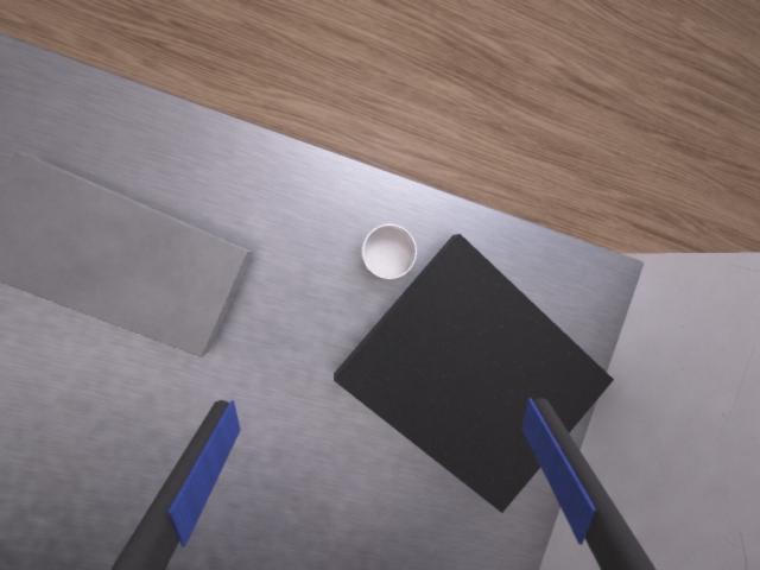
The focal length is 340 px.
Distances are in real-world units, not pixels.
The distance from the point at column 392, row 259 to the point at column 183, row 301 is 7.7 inches.
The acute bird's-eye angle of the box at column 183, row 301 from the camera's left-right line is 25 deg.
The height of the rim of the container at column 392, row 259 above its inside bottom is 0.7 inches.
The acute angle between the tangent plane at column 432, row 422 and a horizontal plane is 0 deg.
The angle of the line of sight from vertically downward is 9 deg.
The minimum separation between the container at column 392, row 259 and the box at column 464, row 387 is 0.6 inches.
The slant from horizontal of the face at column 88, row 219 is 0 deg.
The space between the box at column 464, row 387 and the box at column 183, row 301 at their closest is 4.7 inches.
